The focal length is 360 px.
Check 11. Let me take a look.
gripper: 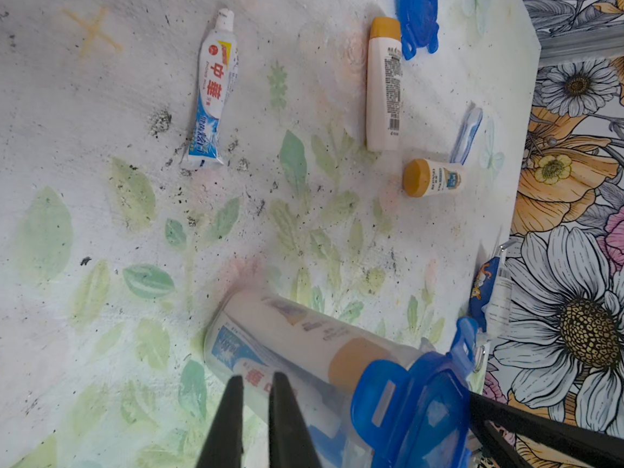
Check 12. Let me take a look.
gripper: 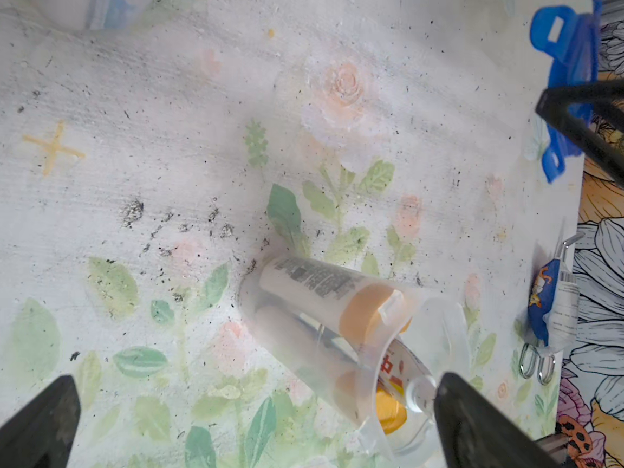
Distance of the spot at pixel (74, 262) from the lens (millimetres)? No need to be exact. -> 207 millimetres
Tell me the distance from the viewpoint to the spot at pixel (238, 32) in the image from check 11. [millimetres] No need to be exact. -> 244 millimetres
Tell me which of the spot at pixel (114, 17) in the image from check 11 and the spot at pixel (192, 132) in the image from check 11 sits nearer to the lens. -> The spot at pixel (114, 17) in the image from check 11
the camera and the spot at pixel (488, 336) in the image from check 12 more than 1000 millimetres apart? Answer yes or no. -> No
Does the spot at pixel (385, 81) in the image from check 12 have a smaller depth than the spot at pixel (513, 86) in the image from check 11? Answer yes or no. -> Yes
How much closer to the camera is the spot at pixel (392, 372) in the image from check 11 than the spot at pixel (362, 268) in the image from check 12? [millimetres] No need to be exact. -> 180 millimetres
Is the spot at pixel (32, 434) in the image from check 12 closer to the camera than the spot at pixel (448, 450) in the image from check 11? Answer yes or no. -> Yes
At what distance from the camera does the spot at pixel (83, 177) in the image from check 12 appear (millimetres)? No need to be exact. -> 204 millimetres
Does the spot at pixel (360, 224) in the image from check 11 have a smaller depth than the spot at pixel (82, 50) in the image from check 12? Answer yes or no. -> No
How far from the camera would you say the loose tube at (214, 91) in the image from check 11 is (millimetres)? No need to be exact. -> 220 millimetres
